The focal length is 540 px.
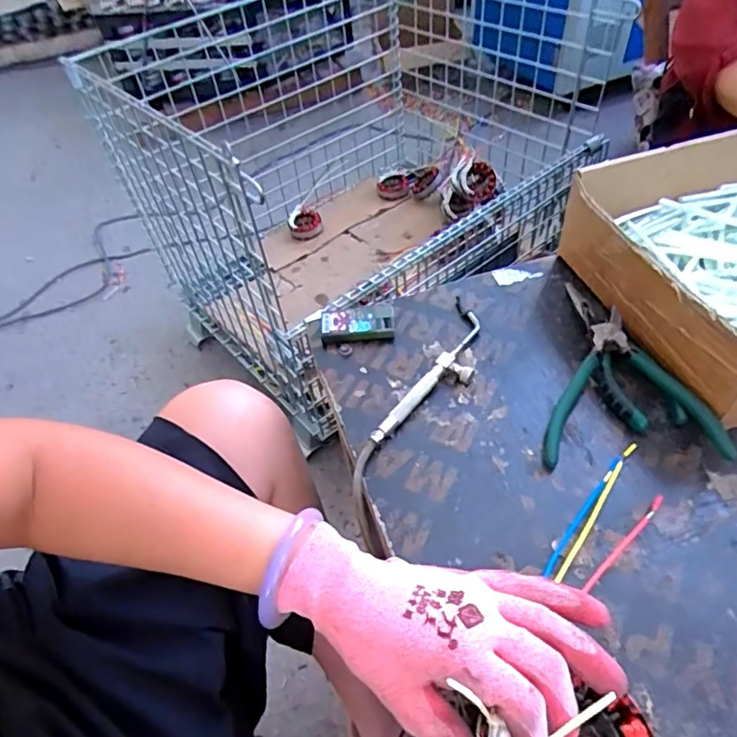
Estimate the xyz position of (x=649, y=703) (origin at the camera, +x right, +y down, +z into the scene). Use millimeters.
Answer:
(156, 186, 302)

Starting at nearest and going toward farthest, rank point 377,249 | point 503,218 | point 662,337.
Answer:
point 662,337
point 503,218
point 377,249

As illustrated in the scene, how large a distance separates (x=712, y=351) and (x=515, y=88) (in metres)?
0.997

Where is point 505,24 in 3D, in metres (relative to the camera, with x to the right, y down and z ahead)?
(0.268, -0.674, 1.063)

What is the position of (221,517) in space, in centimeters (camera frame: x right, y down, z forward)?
(-8.6, 8.8, 32.0)

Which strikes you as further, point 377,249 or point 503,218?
point 377,249

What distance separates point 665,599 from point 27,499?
38.6cm

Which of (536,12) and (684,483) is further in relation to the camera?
(536,12)

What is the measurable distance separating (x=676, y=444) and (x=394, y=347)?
9.24 inches

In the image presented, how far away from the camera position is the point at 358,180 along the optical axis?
1.505 m

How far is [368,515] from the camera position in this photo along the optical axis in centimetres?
39.2

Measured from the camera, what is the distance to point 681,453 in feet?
1.309

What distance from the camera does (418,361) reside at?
470mm

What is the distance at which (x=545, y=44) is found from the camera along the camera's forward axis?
1.054 meters

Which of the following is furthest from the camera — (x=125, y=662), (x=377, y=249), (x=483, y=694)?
(x=377, y=249)

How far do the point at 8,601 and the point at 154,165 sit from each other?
2.586 feet

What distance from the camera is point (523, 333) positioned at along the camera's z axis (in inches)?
19.05

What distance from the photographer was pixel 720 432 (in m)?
0.381

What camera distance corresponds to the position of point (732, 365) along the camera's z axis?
0.361 metres

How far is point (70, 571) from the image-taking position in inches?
15.36

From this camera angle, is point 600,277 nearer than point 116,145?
Yes

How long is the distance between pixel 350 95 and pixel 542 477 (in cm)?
125.4

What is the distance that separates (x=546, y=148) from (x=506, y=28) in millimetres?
246
